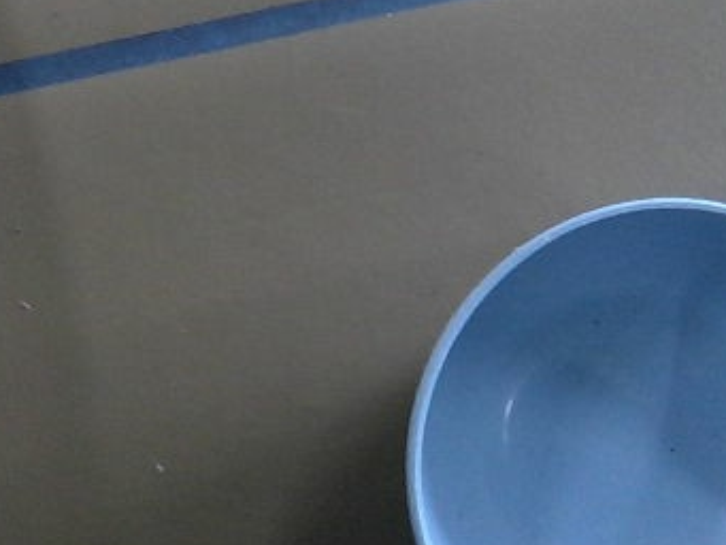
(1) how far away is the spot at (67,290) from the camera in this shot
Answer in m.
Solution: 0.292 meters
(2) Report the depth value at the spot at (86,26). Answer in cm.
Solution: 29.5 centimeters
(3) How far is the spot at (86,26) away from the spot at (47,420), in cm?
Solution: 12.0 centimeters
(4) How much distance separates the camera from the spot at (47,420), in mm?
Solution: 290 millimeters
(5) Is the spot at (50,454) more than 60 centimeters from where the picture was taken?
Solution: no
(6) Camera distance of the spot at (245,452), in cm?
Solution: 29.8 centimeters
